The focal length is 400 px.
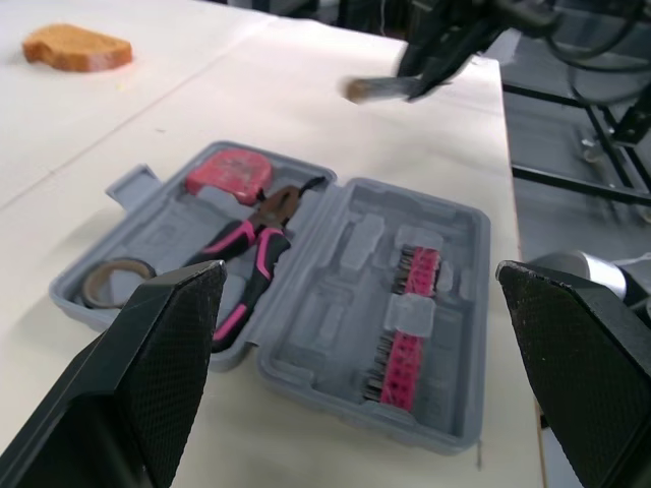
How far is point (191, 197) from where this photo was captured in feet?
1.03

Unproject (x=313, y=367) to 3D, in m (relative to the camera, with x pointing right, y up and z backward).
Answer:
(-0.008, -0.068, -0.217)

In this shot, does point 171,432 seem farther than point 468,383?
No

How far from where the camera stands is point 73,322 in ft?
0.74

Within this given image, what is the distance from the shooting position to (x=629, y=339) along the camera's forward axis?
0.06 m

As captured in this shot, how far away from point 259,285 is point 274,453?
97 millimetres

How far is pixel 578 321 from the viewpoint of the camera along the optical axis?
7.2 cm

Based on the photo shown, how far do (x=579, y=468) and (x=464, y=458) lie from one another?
0.14 meters

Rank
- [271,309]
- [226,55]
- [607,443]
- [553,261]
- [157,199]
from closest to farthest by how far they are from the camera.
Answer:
[607,443]
[271,309]
[157,199]
[553,261]
[226,55]

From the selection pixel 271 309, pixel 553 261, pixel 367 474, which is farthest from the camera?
pixel 553 261

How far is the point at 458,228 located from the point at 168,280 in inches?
11.12

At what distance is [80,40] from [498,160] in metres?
0.53

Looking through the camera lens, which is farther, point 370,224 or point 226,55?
point 226,55

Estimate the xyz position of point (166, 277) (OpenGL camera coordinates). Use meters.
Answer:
(-0.033, -0.007, -0.082)

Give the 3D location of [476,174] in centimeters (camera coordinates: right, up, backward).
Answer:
(15.0, 6.9, -40.3)

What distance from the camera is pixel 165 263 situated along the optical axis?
259 millimetres

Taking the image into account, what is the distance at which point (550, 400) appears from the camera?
0.259ft

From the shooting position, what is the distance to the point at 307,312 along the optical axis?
0.24m

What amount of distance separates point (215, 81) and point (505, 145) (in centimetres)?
36.0

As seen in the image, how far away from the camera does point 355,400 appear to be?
20.6 cm

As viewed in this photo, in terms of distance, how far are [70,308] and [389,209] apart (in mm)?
235

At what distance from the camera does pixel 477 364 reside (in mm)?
223

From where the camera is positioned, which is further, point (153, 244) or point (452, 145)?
point (452, 145)
